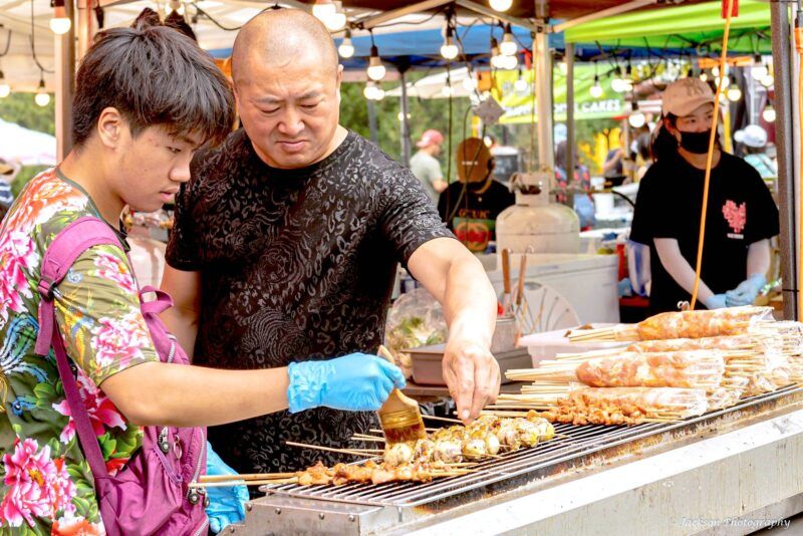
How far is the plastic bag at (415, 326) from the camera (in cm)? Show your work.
Edge pixels: (437, 301), (389, 352)
True size ≈ 28.6 cm
Apparent size = √((437 − 389)² + (352 − 301)²) = 70 px
Focal length ≈ 1080 px
Depth = focal length × true size ÷ apparent size = 1080 × 28.6 ÷ 70 = 441.3 cm
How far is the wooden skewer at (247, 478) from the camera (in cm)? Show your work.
Edge pixels: (199, 480), (296, 476)
True size ≈ 17.6 cm
Apparent size = √((296 − 199)² + (480 − 476)²) = 97 px
Depth = focal length × true size ÷ apparent size = 1080 × 17.6 ÷ 97 = 196.0 cm
